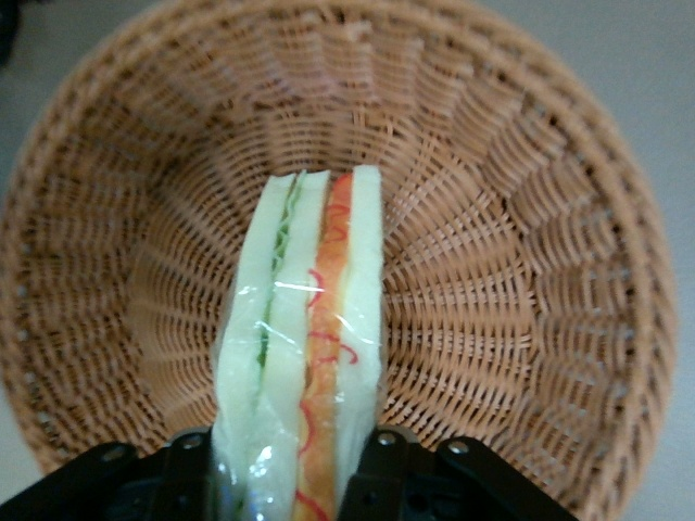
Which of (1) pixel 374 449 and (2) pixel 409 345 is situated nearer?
(1) pixel 374 449

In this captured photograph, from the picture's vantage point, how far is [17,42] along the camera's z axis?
0.815 feet

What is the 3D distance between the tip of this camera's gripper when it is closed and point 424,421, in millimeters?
75

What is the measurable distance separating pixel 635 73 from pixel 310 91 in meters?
0.150

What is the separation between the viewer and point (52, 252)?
20.4 cm

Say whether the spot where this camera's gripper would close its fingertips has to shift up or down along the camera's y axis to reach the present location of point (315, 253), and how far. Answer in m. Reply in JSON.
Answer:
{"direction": "up", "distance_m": 0.057}

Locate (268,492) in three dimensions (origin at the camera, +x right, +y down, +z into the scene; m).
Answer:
(-0.021, 0.058, 0.107)

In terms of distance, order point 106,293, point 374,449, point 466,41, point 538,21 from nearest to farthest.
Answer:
point 374,449 < point 466,41 < point 538,21 < point 106,293

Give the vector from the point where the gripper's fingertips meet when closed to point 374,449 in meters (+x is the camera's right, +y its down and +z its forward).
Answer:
(0.019, -0.003, -0.050)

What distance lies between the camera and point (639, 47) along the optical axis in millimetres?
190

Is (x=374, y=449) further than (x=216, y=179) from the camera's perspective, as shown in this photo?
No

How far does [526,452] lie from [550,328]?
5.9 centimetres

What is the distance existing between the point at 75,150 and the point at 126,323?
9.6 cm

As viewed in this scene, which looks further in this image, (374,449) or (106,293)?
(106,293)

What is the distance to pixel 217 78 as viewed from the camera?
0.191 metres

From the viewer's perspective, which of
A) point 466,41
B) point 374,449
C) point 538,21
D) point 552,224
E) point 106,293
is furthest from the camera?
point 106,293

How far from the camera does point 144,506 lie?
10.0 centimetres

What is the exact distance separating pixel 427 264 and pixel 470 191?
0.040 m

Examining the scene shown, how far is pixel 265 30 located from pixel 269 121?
44mm

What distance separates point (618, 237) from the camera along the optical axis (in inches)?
6.07

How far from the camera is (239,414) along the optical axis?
115 mm

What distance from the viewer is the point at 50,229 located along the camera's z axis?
0.653 feet

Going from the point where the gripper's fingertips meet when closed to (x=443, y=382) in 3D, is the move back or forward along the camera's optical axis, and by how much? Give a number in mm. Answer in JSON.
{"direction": "forward", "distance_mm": 45}

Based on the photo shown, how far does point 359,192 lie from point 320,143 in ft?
0.194

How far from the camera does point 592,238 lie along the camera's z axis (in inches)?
6.39

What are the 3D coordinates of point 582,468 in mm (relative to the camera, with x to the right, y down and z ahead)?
(94, 82, 170)

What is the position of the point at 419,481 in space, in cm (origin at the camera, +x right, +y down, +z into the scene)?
(1.7, 5.4, 10.6)
